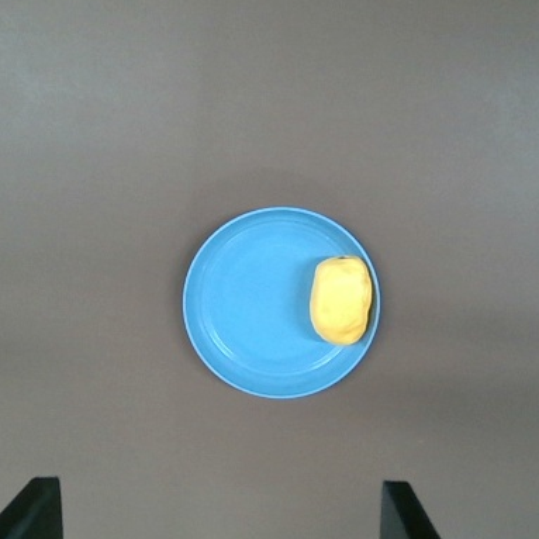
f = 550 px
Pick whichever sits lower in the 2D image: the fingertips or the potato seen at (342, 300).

The fingertips

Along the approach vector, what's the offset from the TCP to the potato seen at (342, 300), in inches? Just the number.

14.4

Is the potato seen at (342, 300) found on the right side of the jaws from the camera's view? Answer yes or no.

Yes

